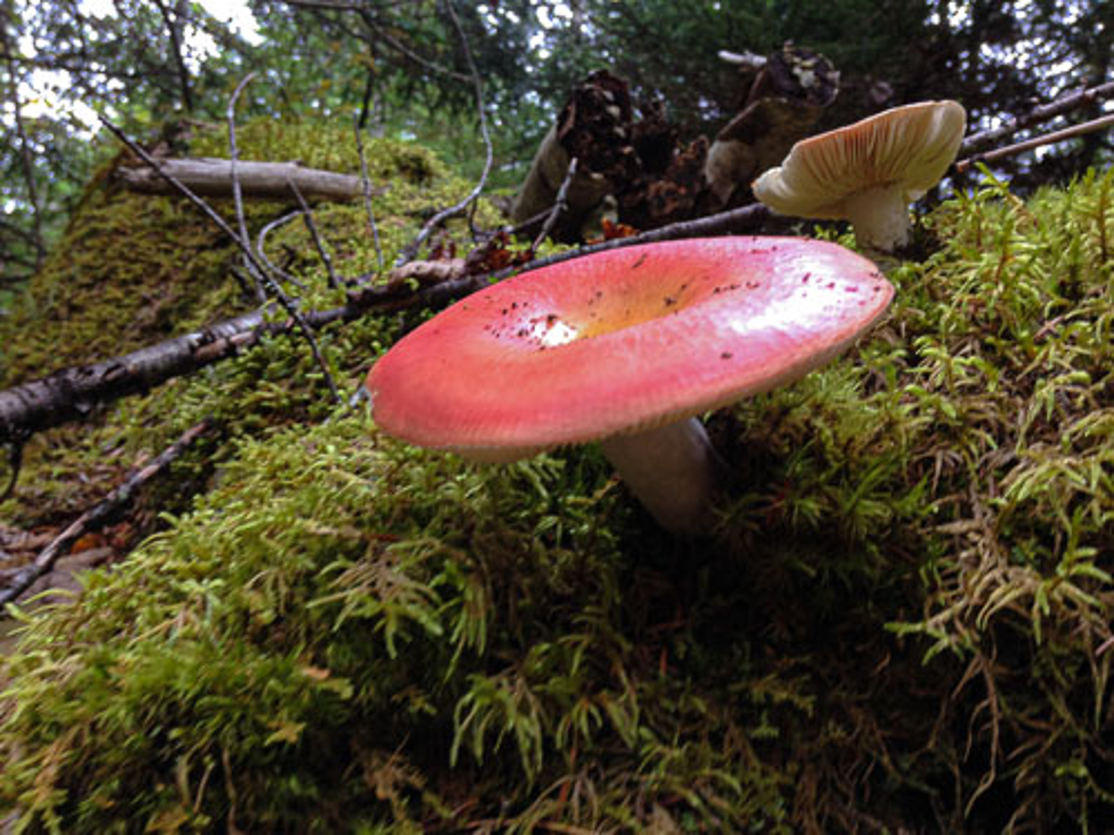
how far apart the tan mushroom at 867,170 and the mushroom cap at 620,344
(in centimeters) 13.0
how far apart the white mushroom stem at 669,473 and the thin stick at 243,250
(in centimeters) 17.0
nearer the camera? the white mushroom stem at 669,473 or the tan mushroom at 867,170 white mushroom stem
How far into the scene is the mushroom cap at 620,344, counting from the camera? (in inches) 4.8
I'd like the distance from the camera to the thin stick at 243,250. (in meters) 0.237
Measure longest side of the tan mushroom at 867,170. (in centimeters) 6.1
